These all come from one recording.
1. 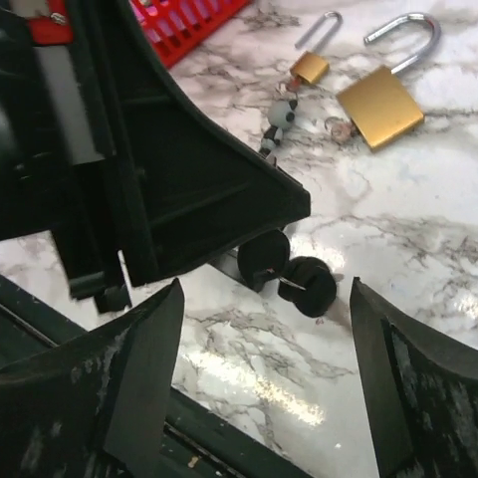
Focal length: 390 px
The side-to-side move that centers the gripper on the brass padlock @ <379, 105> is 9 centimetres to the right.
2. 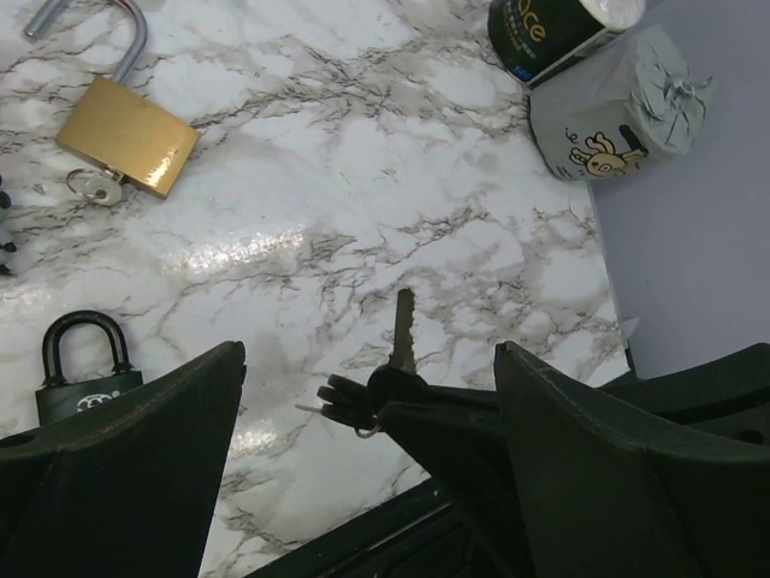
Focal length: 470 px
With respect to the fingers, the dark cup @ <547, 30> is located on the right.
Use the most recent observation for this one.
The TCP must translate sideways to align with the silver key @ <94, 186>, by 17 centimetres to the left.
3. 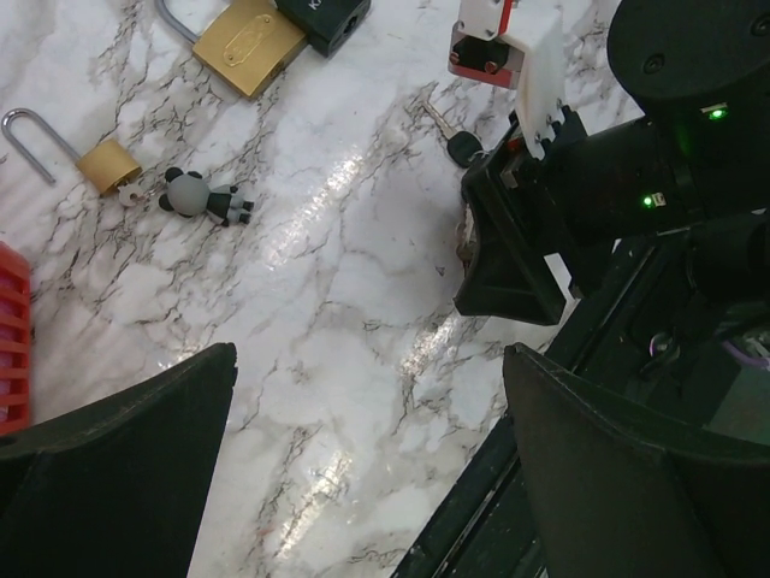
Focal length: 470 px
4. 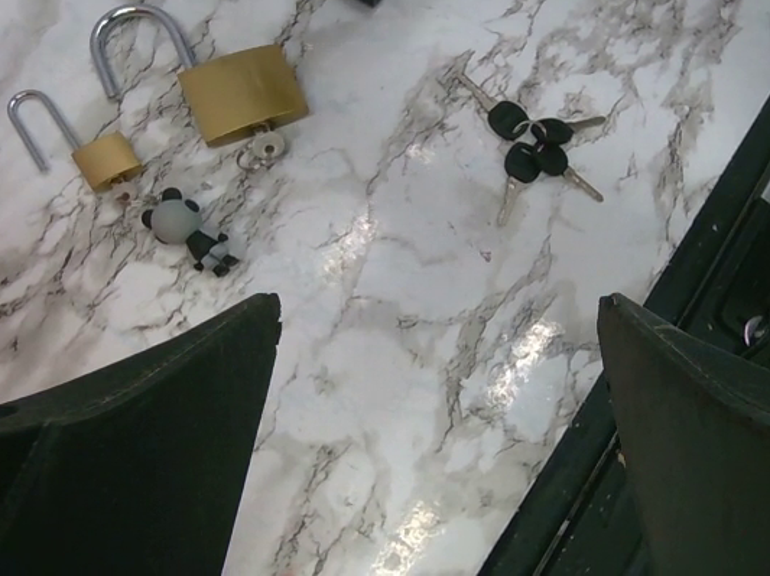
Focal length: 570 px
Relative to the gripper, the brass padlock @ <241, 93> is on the left.
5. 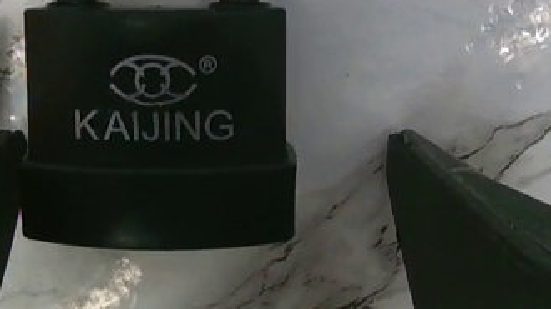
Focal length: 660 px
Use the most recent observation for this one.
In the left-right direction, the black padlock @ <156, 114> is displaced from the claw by 1 centimetre to the left.
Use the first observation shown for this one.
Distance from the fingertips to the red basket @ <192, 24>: 38 centimetres.
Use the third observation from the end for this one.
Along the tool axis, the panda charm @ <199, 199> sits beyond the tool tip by 16 centimetres.
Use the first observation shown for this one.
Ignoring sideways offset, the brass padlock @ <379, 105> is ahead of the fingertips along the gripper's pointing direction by 22 centimetres.
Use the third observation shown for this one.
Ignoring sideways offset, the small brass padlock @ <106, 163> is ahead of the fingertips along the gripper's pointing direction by 18 centimetres.
